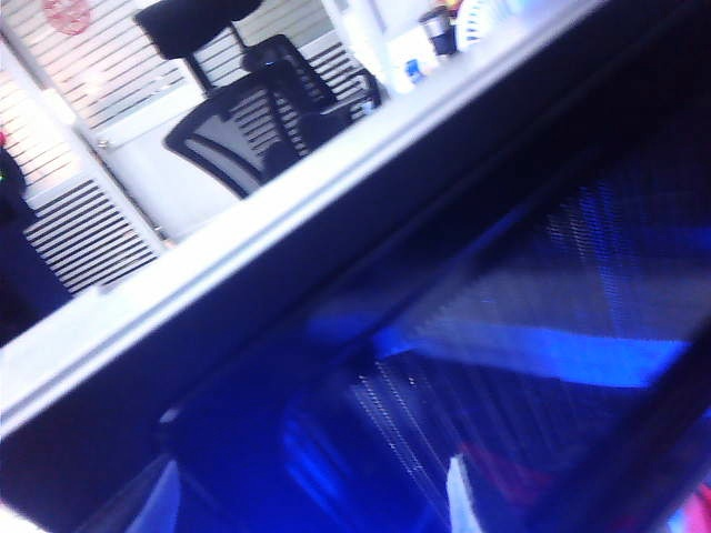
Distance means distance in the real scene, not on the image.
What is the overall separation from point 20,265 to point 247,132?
115.8 cm

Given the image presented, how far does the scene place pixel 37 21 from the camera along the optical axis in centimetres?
259.7

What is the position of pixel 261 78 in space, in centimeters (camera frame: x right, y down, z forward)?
(-28.6, -53.3, 144.6)

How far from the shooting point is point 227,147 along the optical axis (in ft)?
4.513

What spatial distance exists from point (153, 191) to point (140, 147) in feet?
0.903

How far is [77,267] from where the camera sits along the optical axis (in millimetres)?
2864

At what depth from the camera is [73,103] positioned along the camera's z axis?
2737 millimetres

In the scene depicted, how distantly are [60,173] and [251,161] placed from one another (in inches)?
74.76

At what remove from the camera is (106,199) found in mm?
3055

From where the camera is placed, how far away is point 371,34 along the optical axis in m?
1.497

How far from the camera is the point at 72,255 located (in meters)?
2.873

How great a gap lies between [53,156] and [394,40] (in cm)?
214.6

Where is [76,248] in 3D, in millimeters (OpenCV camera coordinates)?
(-1629, -95, 2895)

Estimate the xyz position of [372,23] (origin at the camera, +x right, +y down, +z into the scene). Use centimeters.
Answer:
(3.2, -70.5, 148.4)

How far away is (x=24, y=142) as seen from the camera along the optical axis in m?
2.656

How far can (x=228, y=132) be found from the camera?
1388 millimetres
